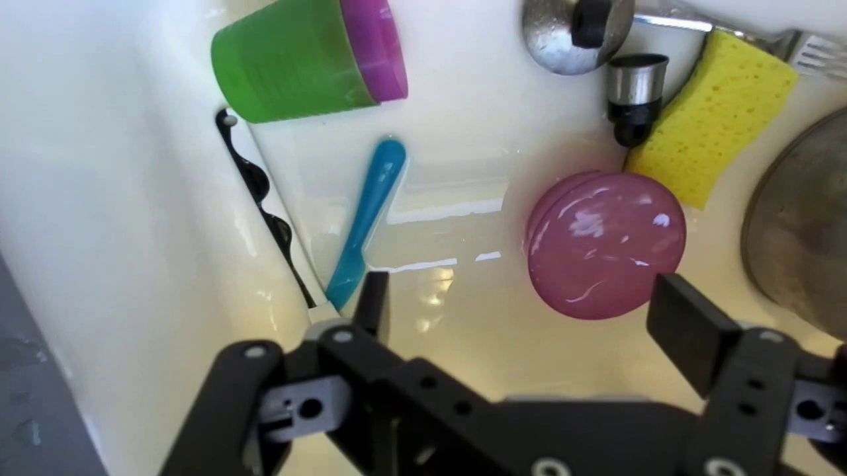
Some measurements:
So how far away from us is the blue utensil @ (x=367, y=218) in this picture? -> about 37.5 centimetres
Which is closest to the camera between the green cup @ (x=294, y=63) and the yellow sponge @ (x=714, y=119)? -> the green cup
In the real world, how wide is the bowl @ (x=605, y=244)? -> about 12.1 centimetres
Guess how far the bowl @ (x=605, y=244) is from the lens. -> about 35.4 centimetres
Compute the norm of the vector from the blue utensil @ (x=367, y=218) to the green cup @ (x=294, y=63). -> about 13.7 centimetres
